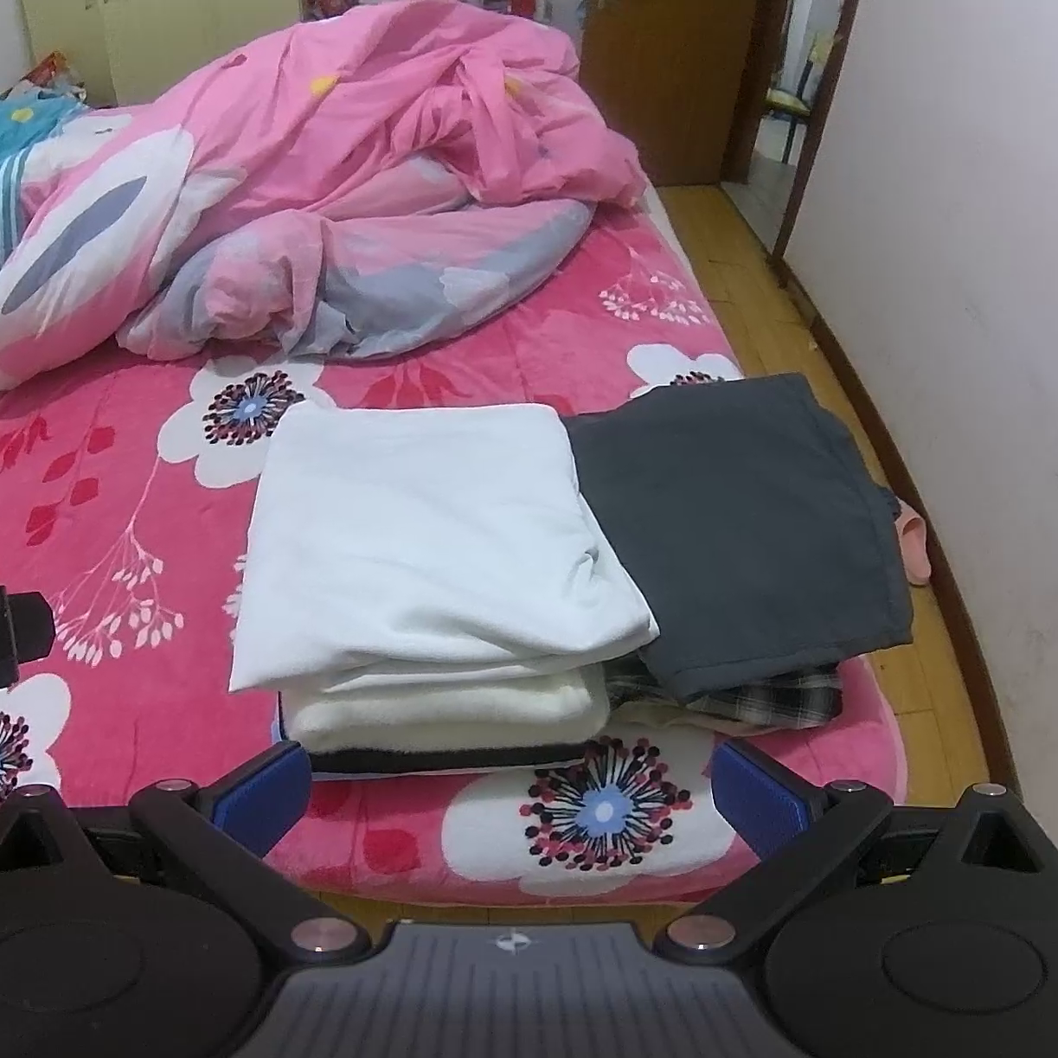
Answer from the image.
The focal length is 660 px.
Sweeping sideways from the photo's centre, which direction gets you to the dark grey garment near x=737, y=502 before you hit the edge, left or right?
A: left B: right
B
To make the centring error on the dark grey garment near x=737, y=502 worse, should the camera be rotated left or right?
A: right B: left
B
